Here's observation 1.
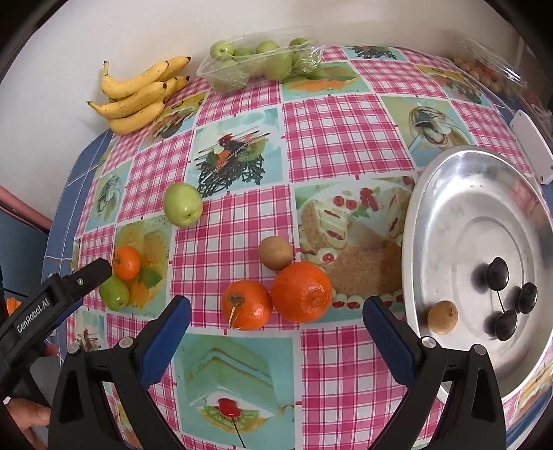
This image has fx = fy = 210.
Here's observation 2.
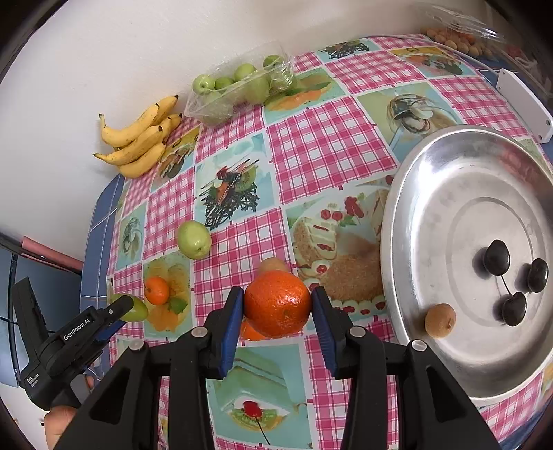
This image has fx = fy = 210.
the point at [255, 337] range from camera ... 157 millimeters
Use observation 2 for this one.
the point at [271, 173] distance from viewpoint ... 230 millimeters
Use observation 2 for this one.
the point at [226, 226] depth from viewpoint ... 234 millimeters
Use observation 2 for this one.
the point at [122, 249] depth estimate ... 344 millimeters
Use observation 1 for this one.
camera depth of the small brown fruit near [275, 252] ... 149 millimeters
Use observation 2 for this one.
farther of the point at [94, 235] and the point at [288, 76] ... the point at [94, 235]
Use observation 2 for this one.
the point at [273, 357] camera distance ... 169 millimeters
